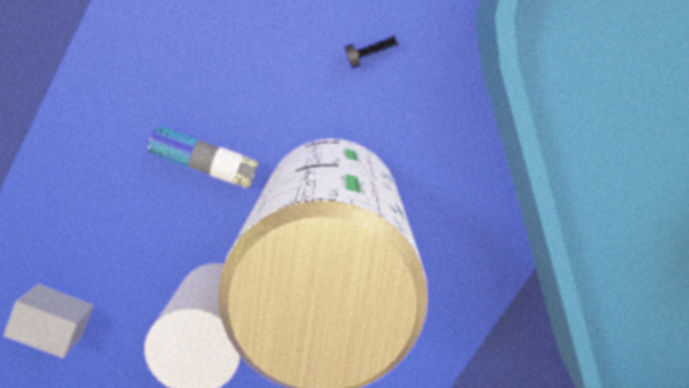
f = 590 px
Does the bolt @ column 369, row 50 lie farther from the camera than the can @ column 324, row 273?
Options: No | Yes
Yes
Work out how far the cylinder @ column 192, row 337 is from the battery @ column 203, row 157.
Options: 82 mm | 51 mm | 19 mm | 31 mm
82 mm
Can you measure the tray @ column 649, row 142 to the can @ column 324, row 273?
Options: 199 mm | 388 mm
199 mm
I need the actual distance from the bolt @ column 369, row 50 to the block @ column 48, row 320, not the on-screen one.
Options: 202 mm | 308 mm
202 mm
The battery @ column 203, row 157 — depth?
Options: 184 mm | 281 mm | 120 mm
281 mm
